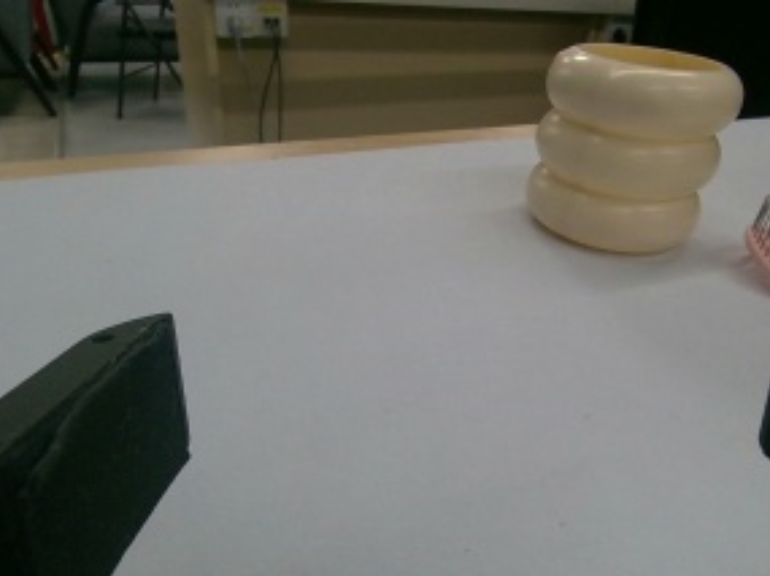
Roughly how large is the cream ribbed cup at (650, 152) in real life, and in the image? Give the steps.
True size ≈ 9.7 cm
Edges: (540, 131), (717, 165)
Size in pixels = √((717 - 540)² + (165 - 131)²) = 180 px
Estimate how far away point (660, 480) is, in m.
0.198
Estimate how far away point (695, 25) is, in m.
1.369
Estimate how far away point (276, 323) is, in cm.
25.9
